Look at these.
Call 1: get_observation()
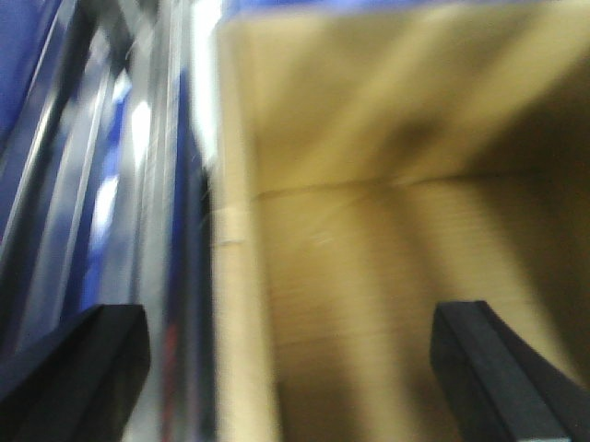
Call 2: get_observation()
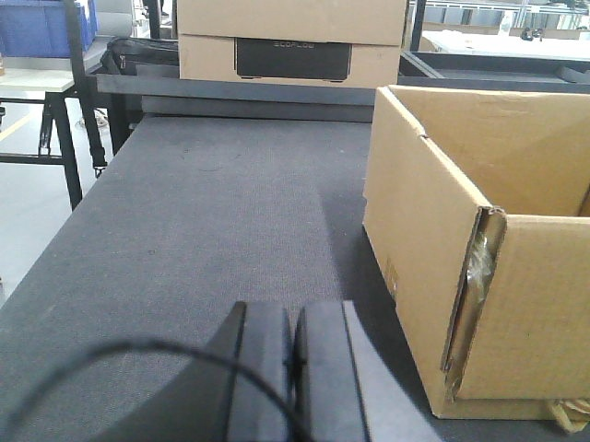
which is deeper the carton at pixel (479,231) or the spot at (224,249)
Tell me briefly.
The spot at (224,249).

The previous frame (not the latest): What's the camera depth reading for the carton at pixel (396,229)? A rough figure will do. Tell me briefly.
Maybe 424 millimetres.

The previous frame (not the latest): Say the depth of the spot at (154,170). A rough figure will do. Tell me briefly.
The spot at (154,170) sits about 460 millimetres away.

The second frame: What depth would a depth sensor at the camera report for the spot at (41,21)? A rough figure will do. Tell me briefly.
Close to 1430 millimetres.

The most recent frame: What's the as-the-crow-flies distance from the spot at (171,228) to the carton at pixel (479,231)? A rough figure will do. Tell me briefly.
About 419 millimetres, straight-line.

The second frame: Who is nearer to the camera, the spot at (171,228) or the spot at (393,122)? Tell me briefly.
It's the spot at (393,122).

